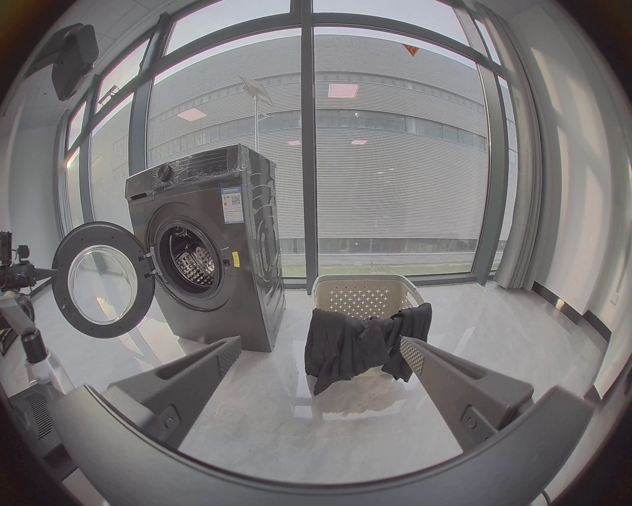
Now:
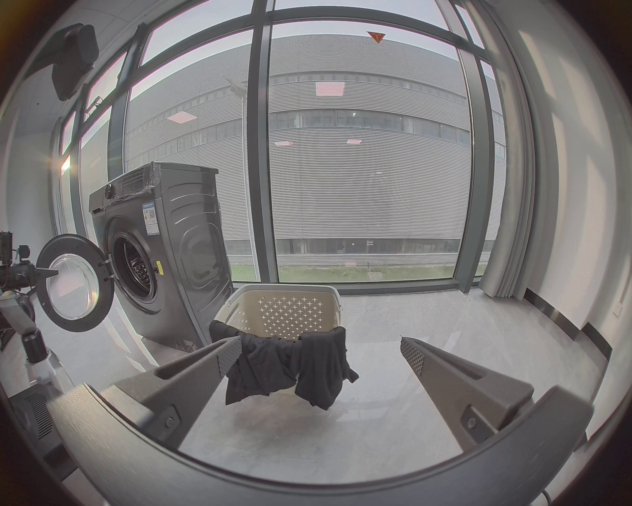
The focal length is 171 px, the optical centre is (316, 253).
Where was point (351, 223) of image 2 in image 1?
[388, 221]
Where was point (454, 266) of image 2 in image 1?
[471, 262]
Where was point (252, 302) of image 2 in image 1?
[324, 293]
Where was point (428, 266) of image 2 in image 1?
[450, 261]
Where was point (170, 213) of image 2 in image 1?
[252, 201]
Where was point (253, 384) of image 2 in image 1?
[349, 367]
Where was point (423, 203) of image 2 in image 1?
[448, 205]
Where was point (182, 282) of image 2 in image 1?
[258, 275]
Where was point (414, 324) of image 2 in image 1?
[447, 310]
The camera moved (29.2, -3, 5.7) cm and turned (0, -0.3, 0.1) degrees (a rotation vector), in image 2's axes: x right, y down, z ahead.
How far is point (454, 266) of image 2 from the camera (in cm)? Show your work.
Same point in image 1: (471, 262)
Lens distortion: too large to triangulate
Depth by eye ≈ 116.8 cm
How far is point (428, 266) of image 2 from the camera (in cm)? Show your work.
Same point in image 1: (450, 261)
Lens distortion: too large to triangulate
Depth by eye ≈ 117.4 cm
